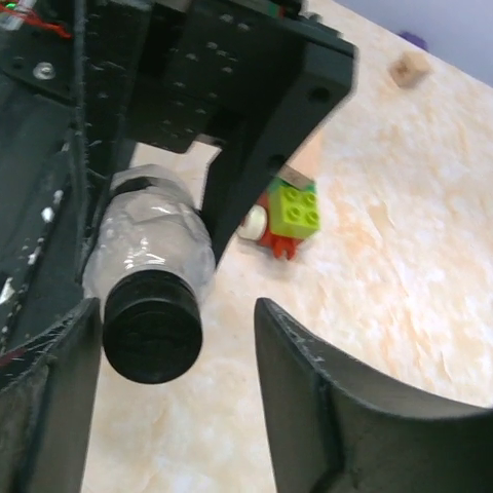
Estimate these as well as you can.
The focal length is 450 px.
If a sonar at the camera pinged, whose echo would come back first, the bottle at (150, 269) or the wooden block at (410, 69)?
the bottle
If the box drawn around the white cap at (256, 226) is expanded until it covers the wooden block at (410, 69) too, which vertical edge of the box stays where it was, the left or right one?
left
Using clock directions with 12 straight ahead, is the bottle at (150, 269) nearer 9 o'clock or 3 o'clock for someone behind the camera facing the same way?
9 o'clock
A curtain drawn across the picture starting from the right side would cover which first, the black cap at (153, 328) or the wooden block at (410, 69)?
the wooden block
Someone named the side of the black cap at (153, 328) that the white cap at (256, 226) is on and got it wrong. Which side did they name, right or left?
left
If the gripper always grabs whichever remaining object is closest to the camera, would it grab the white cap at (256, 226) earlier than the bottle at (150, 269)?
no
